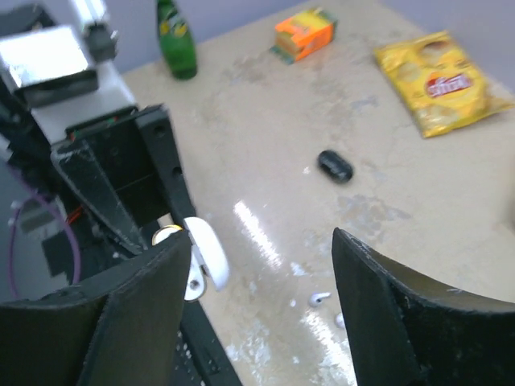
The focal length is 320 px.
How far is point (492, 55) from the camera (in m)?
0.617
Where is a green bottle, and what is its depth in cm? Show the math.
Location: (175, 39)
Edges: (159, 41), (192, 36)
Span in the image = √((192 − 159)² + (41 − 36)²) = 33 px
Physical span ≈ 6.0 cm
Distance = focal length × physical span / span in the image = 320 × 6.0 / 33 = 58.2 cm
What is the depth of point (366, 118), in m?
0.590
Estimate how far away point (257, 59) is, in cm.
68.1
